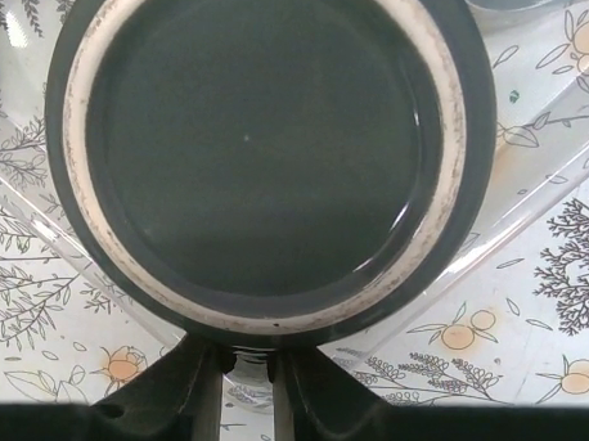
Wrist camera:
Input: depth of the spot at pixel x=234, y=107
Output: Approximately 3.5 inches
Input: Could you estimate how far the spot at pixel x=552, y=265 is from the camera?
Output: Approximately 7.2 inches
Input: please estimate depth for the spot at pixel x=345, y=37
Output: Approximately 3.4 inches
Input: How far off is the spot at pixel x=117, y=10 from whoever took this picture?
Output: Approximately 3.3 inches
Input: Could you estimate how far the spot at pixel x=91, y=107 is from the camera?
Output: Approximately 3.5 inches
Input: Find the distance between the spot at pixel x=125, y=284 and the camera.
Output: Approximately 3.9 inches
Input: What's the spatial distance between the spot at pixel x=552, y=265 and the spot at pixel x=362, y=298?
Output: Approximately 4.6 inches
